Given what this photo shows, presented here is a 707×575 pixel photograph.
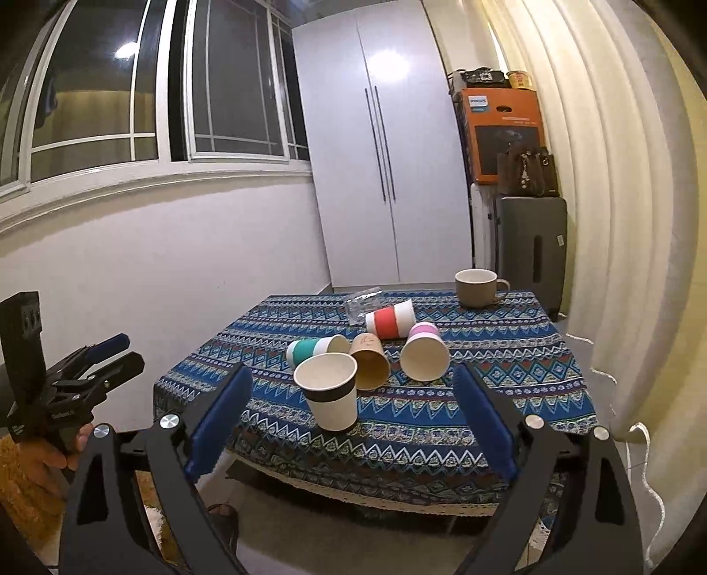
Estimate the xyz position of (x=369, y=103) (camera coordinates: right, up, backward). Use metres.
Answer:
(0.126, 1.242, -1.436)

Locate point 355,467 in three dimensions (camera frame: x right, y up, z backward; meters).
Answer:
(0.007, -0.208, -0.281)

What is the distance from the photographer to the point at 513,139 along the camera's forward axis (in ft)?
3.380

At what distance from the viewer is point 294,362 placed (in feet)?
1.410

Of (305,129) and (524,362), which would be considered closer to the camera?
(524,362)

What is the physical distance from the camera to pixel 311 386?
28.4 centimetres

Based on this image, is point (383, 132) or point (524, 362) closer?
point (524, 362)

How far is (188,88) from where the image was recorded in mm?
735

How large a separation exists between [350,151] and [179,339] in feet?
4.874

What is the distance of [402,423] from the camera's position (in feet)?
1.030

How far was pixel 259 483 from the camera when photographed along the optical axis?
0.625 meters

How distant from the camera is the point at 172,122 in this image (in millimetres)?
746

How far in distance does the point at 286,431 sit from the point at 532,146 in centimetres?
154.4

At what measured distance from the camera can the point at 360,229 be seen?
180.7 cm

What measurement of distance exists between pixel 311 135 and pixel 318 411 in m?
1.852

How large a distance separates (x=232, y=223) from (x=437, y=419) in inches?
44.48

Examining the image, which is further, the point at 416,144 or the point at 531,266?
the point at 416,144

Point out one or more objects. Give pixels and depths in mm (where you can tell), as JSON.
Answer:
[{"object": "grey mug", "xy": [479, 287], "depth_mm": 538}, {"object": "black band", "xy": [329, 394]}, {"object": "pink-banded cup", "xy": [424, 351], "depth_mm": 374}, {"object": "brown cup", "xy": [371, 360], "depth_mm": 389}, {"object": "teal-banded cup", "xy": [316, 349]}, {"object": "red-banded cup", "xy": [391, 318], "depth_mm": 486}]
